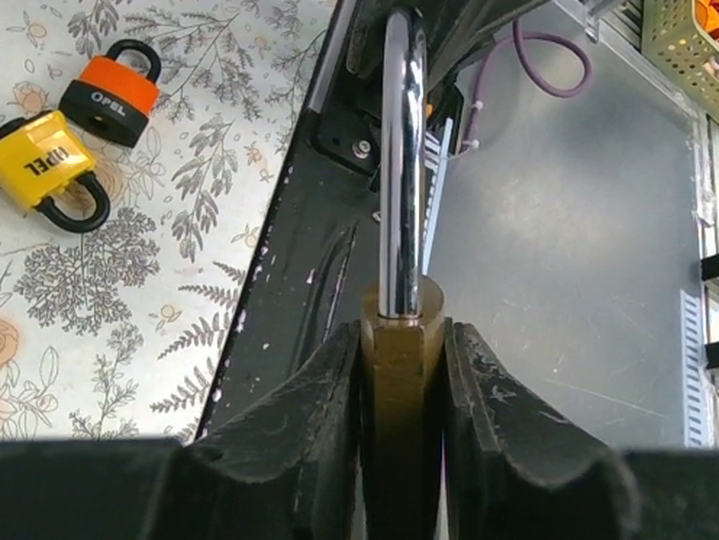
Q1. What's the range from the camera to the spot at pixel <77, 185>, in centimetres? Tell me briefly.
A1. 38 cm from the camera.

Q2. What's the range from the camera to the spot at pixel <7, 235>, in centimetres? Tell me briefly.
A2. 35 cm from the camera.

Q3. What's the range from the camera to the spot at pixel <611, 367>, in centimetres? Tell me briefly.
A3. 57 cm from the camera.

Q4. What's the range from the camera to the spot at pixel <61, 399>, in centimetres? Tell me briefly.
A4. 34 cm from the camera.

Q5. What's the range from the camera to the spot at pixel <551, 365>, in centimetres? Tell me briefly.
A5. 53 cm from the camera.

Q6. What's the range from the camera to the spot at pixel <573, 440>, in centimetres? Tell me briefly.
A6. 8 cm from the camera.

